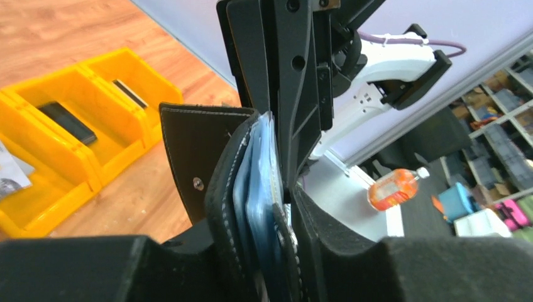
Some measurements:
[request] Along whichever side is longest, how long is the orange bottle? Answer in millimetres. Number only.
[reply] 205
[request] From this photo, how wide is the orange bottle? Answer in millimetres. Number only.
[reply] 101
[request] For the log: distance between the orange bottle at column 395, row 188 and the yellow plastic bin at column 38, row 207? Answer in millimetres. Number only.
[reply] 877
